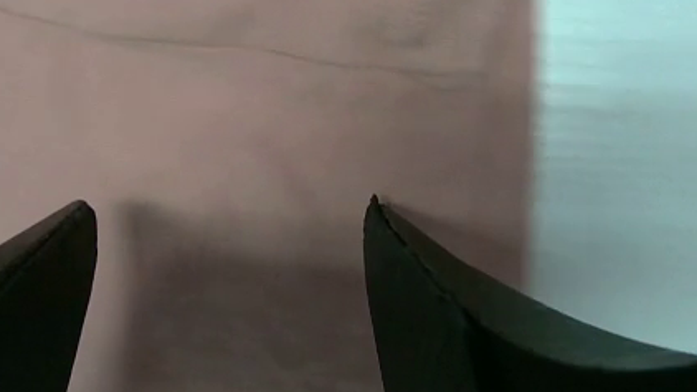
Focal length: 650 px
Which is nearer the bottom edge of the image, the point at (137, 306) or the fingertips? the point at (137, 306)
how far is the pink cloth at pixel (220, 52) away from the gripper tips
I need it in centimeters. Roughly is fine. ~4 centimeters
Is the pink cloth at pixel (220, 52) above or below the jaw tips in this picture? above
